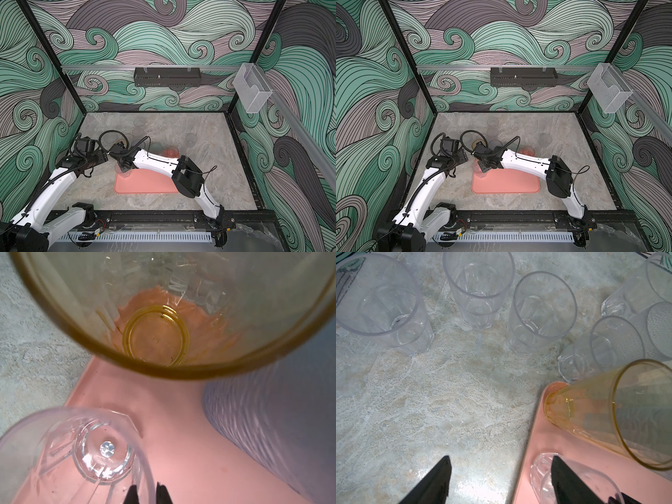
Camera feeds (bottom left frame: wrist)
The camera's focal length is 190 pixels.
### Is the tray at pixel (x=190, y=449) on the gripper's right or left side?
Easy: right.

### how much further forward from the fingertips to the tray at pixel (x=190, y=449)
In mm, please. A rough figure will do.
73 mm.

